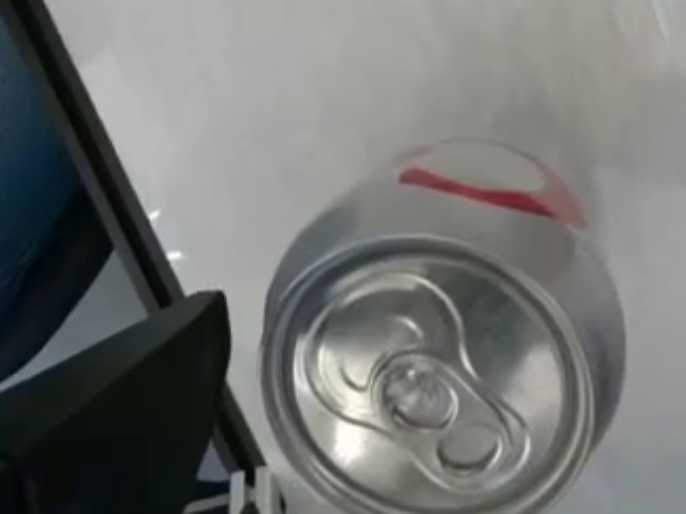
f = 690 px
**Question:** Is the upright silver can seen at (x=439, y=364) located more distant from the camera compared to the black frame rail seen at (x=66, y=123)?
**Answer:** nope

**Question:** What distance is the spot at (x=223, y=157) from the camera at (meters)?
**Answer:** Looks like 0.249 meters.

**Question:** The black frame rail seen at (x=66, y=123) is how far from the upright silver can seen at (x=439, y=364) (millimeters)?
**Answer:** My estimate is 206 millimeters.

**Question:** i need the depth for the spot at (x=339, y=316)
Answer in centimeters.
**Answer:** About 11.6 centimeters from the camera.

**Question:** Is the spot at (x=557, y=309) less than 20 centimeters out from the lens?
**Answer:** yep

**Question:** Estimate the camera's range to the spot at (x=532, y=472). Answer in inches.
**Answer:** It's roughly 4.4 inches from the lens.

